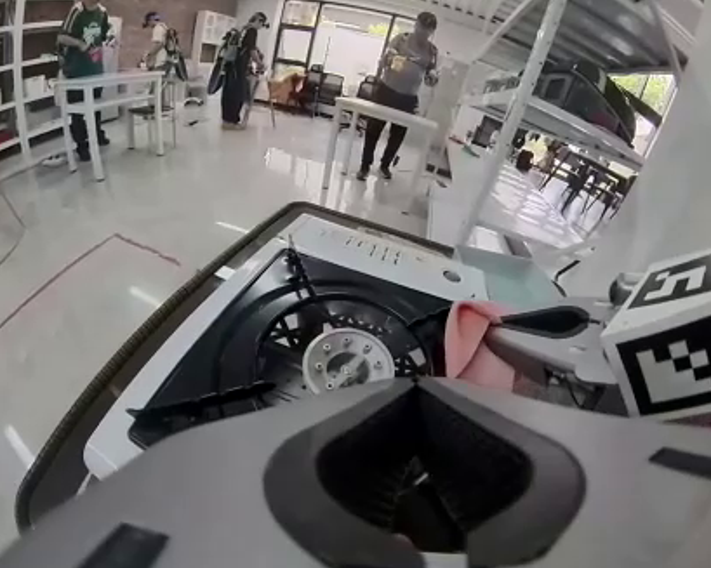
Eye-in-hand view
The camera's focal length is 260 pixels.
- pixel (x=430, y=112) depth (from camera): 363 centimeters
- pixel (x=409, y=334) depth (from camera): 23 centimeters
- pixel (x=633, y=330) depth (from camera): 8 centimeters
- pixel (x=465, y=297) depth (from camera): 28 centimeters
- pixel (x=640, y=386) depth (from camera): 9 centimeters
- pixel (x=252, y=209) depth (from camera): 177 centimeters
